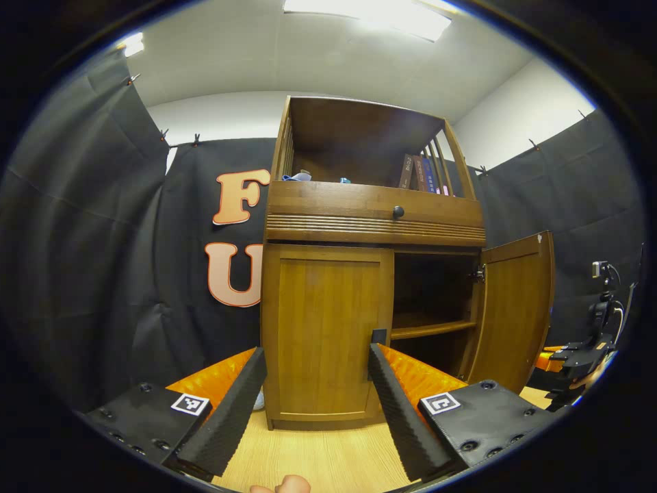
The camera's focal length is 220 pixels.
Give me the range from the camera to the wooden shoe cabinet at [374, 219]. ~470 mm
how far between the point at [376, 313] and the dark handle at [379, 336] ~60 mm
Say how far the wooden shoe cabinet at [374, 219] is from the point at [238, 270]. ~685 mm
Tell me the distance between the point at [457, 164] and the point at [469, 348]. ~644 mm
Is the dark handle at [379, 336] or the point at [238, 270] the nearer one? the dark handle at [379, 336]
